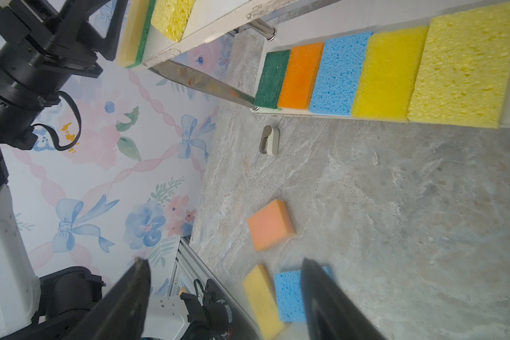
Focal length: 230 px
**Question:** For alignment with the pale yellow sponge located at (473, 38), would you move the gripper left or right?
**Answer:** Looks like right.

**Question:** How far does the hand need to go straight ahead to be even with the pale yellow sponge located at (473, 38), in cm?
**Answer:** Approx. 21.0 cm.

**Question:** Is the target, the blue sponge located at (344, 51), left or right of where the fingers are?
**Answer:** Should be right.

**Question:** What forward distance along the gripper's pointing direction separates the fingertips from the blue sponge located at (344, 51), in cm?
**Answer:** Roughly 33.3 cm.

**Question:** Should the gripper go up or down in the onboard camera view so it's aimed squarely at the pale yellow sponge located at (473, 38)?
**Answer:** Should be up.

